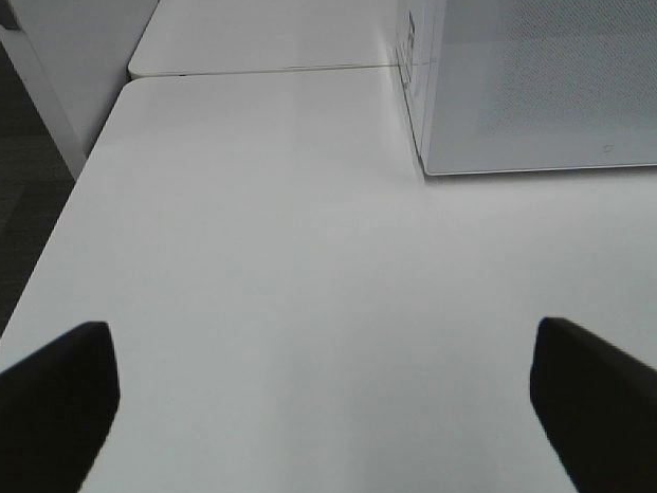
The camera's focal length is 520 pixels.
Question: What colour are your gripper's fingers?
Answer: Black

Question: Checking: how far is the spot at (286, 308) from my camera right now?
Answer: 43.9 cm

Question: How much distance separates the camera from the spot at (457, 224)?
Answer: 49.6 cm

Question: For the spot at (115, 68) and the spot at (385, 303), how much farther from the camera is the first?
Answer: 25.0 cm

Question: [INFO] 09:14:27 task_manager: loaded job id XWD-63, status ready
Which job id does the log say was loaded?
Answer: The log says job id XWD-63 was loaded.

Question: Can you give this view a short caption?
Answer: A bare, pale surface lies between two dark gripper fingers, with a grey panelled unit at the back.

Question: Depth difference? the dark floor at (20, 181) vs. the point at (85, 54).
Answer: 106.0 cm

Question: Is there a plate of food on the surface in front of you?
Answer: No, there's no plate of food on it.

